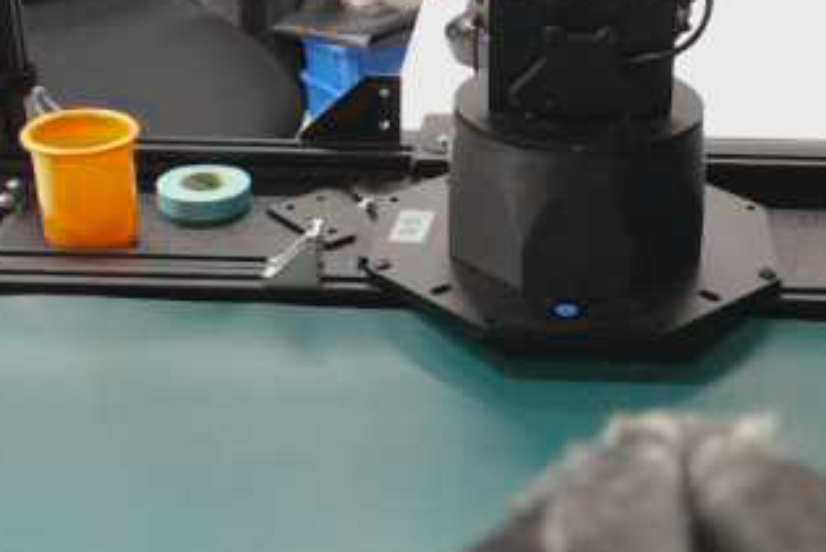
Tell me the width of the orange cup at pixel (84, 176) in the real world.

Probably around 48 mm.

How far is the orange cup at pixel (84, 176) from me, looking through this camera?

It's 806 mm away.

